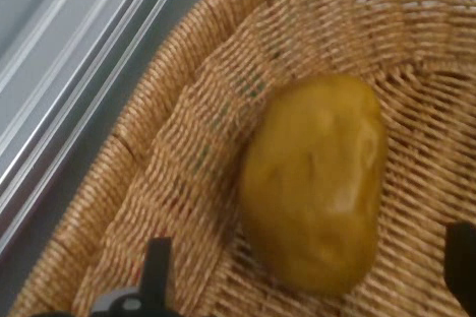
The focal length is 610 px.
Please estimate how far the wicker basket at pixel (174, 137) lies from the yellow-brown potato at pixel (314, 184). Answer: Roughly 0.064 m.
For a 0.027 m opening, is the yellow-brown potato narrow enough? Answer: nope
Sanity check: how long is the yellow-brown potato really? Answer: 0.091 m end to end.
